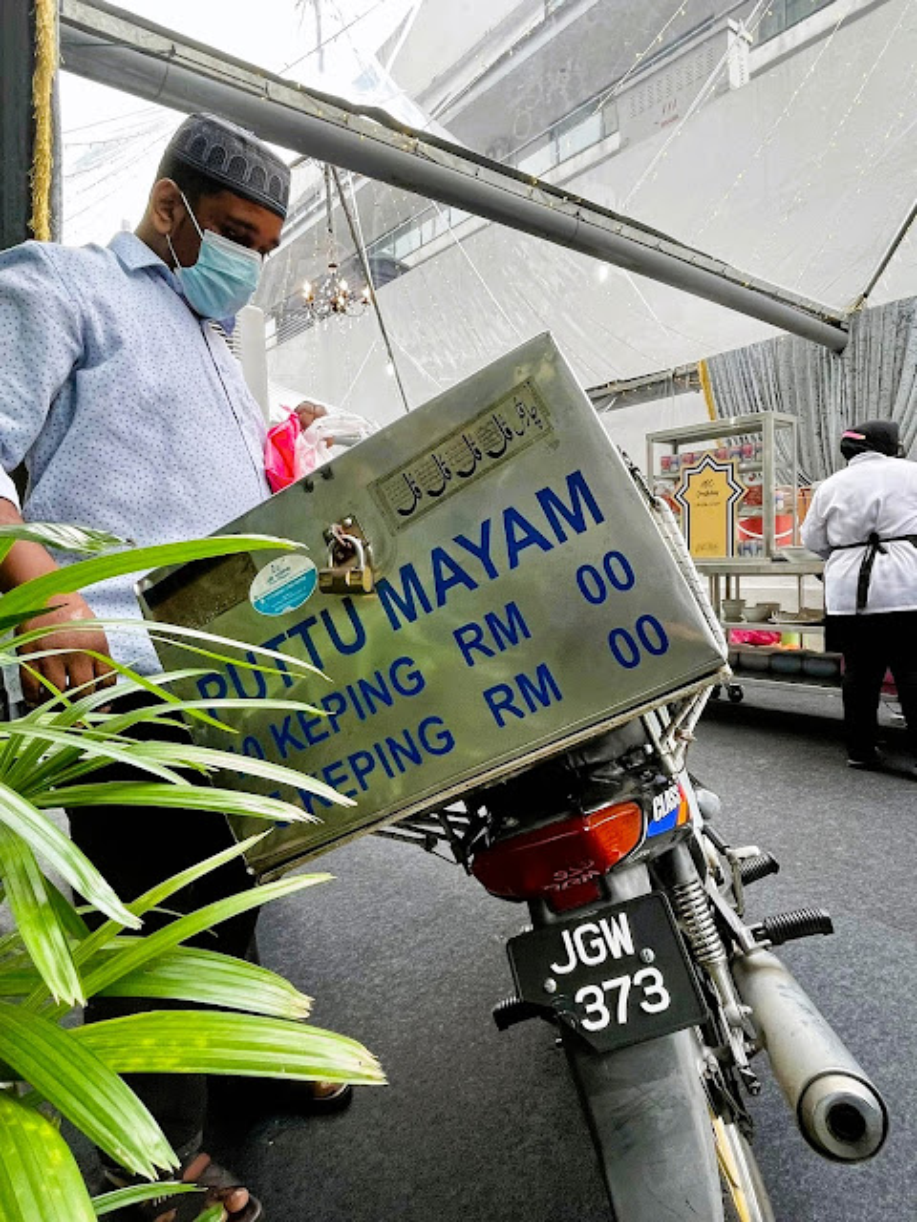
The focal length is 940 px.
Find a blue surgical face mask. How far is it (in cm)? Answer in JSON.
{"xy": [218, 273], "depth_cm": 144.0}
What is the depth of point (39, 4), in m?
1.841
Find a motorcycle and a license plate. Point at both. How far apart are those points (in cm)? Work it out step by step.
Motorcycle: at (656, 969), depth ≈ 105.7 cm
License plate: at (612, 972), depth ≈ 106.1 cm
Difference across the image ≈ 4.9 cm
Depth difference = 106.1 − 105.7 = 0.4 cm
Straight-line distance = √(difference across the image² + depth difference²) = √(4.9² + 0.4²) = 4.9 cm
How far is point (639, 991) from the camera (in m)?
1.049
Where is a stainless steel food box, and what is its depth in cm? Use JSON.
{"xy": [447, 606], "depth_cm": 97.6}
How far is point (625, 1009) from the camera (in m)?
1.046
